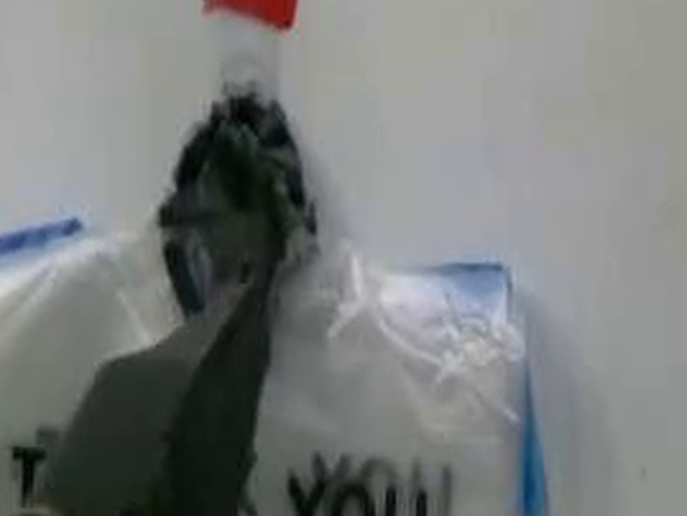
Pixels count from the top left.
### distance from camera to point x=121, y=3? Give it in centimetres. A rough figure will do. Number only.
52

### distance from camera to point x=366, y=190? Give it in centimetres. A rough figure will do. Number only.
49

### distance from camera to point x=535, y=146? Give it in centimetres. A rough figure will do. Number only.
47

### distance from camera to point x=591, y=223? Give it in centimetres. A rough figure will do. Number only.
46

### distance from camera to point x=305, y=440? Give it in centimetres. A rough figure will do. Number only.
46

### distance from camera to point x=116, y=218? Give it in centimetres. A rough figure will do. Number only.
52

